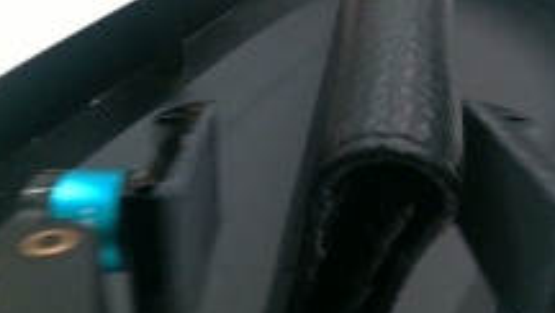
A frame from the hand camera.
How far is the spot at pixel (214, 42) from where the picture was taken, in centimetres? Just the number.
22.9
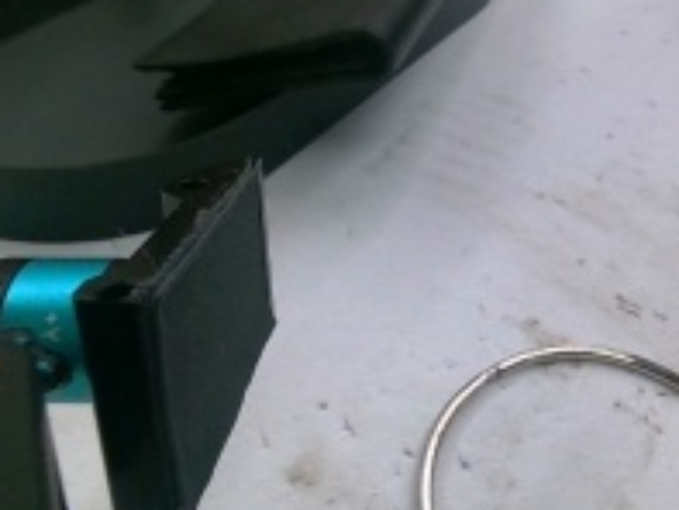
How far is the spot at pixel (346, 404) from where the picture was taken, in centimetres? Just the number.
19.6
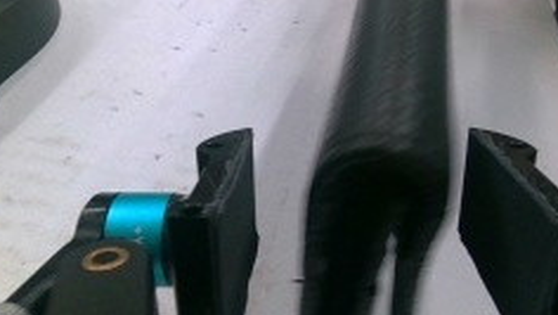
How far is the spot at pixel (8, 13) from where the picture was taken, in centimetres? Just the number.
23.6
